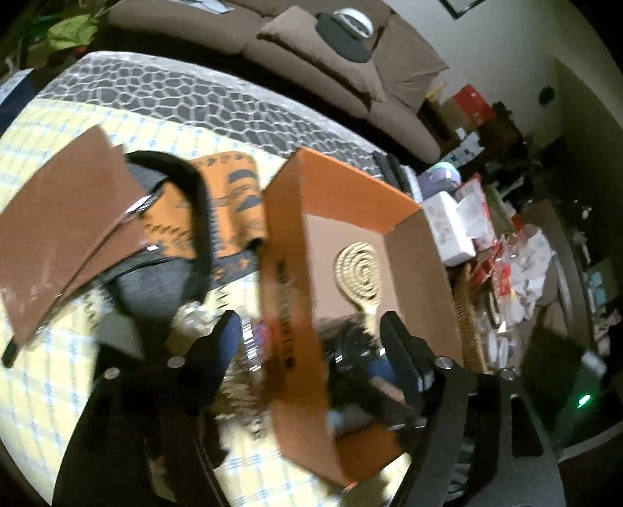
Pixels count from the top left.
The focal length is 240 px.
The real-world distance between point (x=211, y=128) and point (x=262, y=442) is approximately 0.388 m.
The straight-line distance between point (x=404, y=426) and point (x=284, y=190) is 0.210 m.
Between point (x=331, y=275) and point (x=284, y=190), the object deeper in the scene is point (x=331, y=275).
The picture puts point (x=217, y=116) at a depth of 0.305 m.
